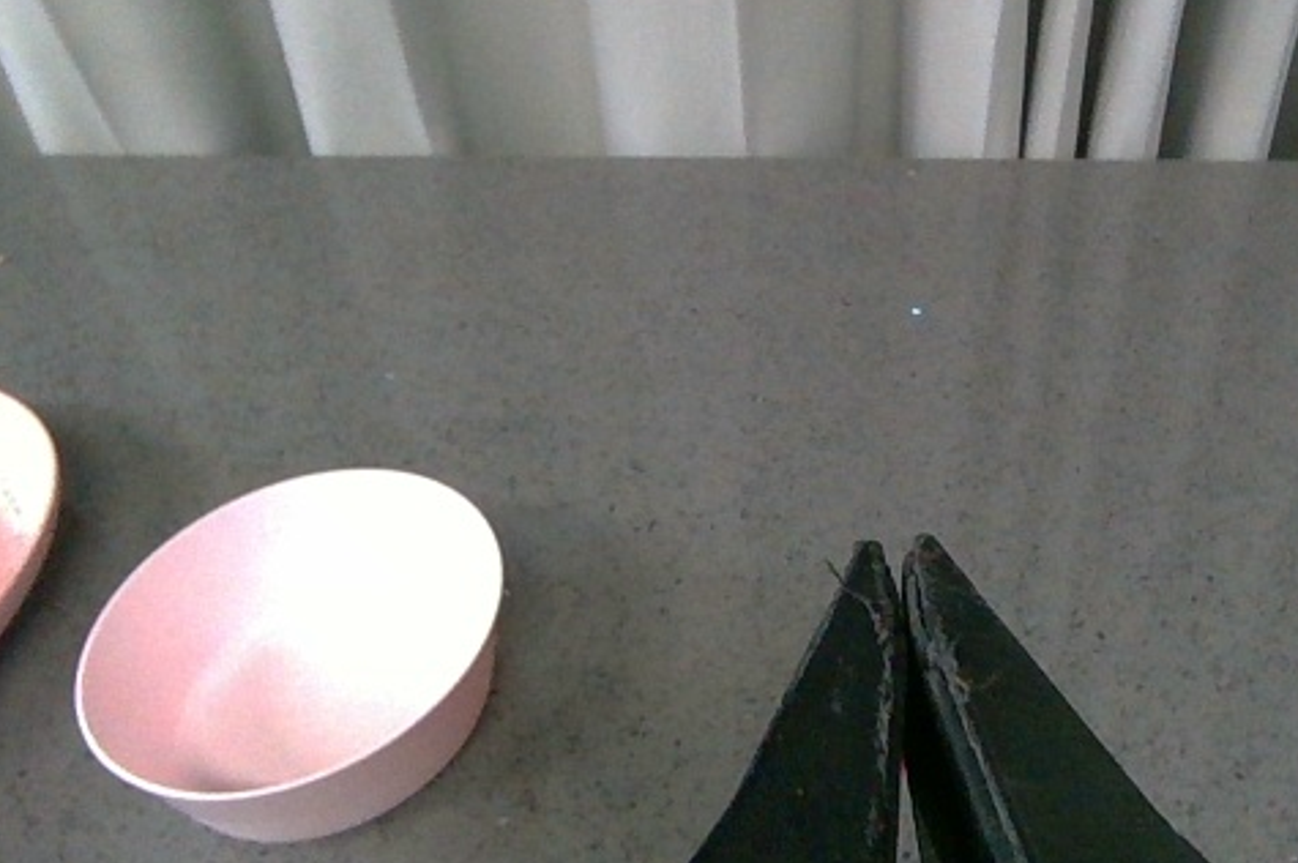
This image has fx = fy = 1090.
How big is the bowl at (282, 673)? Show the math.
Real size ≈ 11.8 cm
Edge pixels: (83, 655), (493, 655)
Size in the image = 493 − 83 = 410 px
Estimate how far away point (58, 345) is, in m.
0.51
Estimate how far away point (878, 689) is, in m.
0.08
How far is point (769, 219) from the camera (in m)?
0.61
